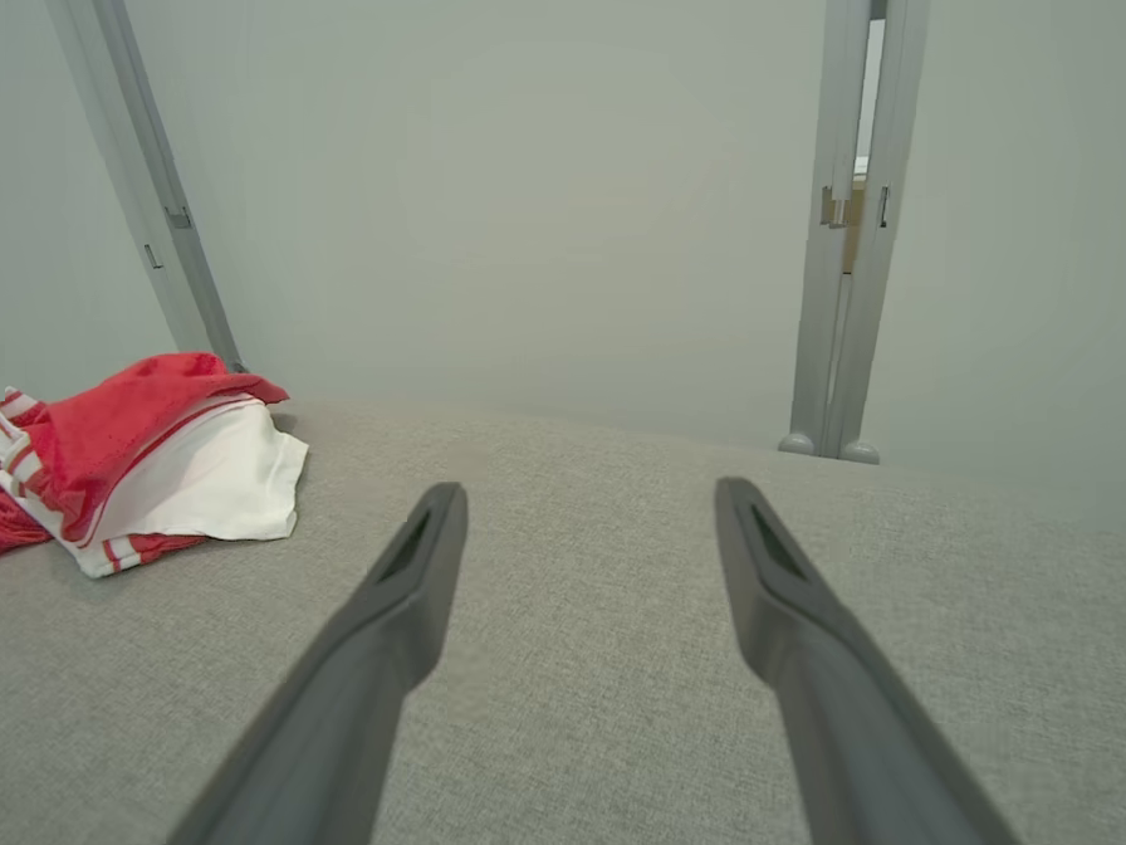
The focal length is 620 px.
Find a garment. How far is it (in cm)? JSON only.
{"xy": [135, 468], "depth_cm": 35.5}
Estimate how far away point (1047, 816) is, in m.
0.19
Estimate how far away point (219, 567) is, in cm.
34.5
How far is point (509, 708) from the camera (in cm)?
24.4
